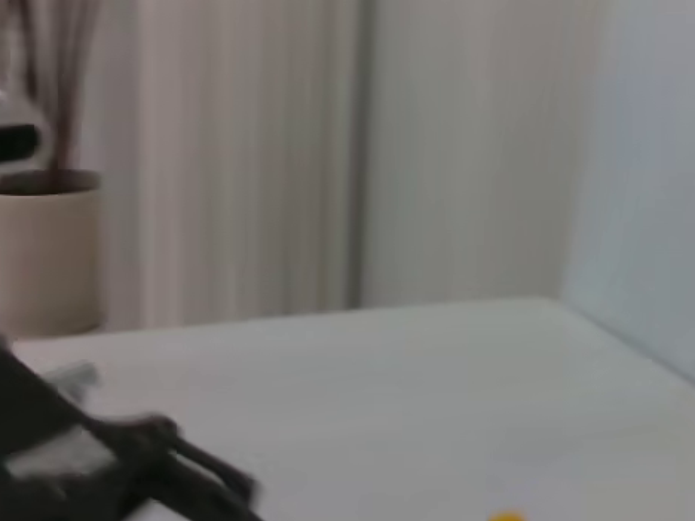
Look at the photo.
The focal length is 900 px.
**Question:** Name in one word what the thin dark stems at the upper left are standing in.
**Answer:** Pot

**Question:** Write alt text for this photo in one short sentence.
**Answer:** A blurry view of a white surface with a beige pot at the left and a black gripper in the lower corner.

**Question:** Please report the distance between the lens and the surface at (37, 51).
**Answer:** approximately 202.8 centimeters

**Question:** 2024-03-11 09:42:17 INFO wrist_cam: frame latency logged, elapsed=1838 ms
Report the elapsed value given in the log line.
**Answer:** 1838 ms

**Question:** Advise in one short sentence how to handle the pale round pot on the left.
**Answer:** Grip it gently by its sides and keep it upright.

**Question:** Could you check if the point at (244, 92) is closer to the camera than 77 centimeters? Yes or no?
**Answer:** no

